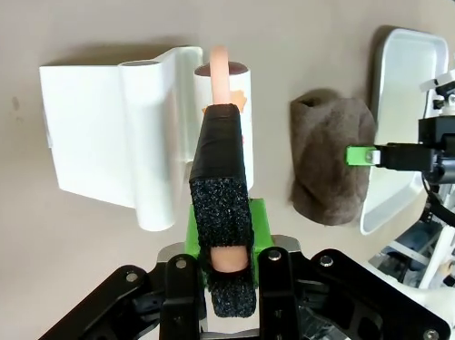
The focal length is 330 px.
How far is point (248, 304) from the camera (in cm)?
11.5
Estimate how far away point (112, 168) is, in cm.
21.6
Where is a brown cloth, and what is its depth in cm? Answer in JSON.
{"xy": [330, 122], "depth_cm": 37.2}
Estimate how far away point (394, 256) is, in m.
2.11
